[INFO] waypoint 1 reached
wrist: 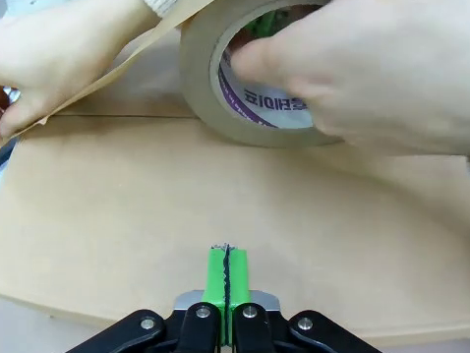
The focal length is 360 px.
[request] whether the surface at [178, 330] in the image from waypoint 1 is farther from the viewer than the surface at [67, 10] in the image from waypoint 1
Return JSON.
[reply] {"value": false}
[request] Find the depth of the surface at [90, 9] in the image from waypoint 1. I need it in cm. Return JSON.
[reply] {"value_cm": 16.0}
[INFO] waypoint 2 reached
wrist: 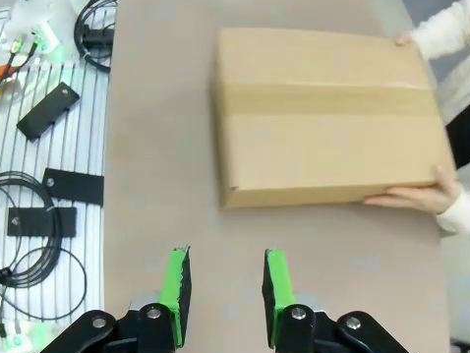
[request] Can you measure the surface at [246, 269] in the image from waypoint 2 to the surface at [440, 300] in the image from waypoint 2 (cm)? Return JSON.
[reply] {"value_cm": 37.8}
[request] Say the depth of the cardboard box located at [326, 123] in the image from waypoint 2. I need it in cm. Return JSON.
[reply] {"value_cm": 46.5}
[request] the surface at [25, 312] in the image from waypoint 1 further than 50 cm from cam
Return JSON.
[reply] {"value": false}
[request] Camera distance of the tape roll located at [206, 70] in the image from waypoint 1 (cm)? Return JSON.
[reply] {"value_cm": 16.5}
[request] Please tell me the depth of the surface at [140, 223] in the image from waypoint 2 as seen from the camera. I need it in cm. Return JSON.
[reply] {"value_cm": 52.5}
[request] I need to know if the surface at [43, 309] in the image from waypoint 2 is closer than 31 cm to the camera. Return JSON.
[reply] {"value": false}
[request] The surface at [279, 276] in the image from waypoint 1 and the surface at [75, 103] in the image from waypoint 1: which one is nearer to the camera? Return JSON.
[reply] {"value": "surface at [279, 276] in the image from waypoint 1"}
